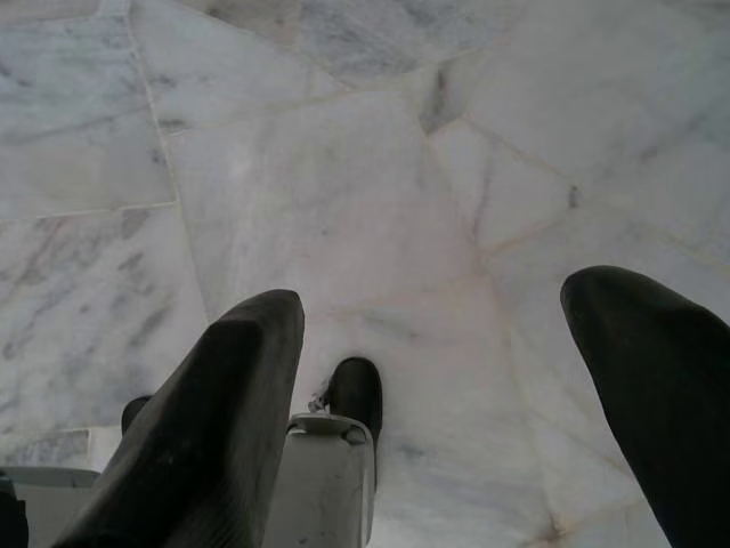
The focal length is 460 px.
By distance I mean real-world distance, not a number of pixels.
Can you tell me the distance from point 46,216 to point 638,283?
0.814m

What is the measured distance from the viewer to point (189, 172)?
69.1 centimetres

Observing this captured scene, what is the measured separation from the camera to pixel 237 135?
69.4 cm

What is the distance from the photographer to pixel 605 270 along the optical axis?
3.70 inches

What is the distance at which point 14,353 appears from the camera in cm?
67.5

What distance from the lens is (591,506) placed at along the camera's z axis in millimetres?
618

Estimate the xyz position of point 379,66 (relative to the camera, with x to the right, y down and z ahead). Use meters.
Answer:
(0.020, -0.302, 0.694)

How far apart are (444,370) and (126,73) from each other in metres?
0.657

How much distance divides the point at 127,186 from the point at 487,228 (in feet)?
1.765

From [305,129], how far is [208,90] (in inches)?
6.43

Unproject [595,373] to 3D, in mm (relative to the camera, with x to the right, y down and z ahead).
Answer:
(45, 21, 90)

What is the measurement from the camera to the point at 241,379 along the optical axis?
0.206 ft

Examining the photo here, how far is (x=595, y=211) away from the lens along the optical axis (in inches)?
25.95

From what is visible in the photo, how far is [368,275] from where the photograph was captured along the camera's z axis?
0.663 metres

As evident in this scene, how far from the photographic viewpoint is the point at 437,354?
0.645 meters

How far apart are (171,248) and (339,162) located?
277 mm

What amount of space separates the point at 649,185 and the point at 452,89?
12.42 inches

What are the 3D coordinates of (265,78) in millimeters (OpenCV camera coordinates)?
(-153, -288, 702)
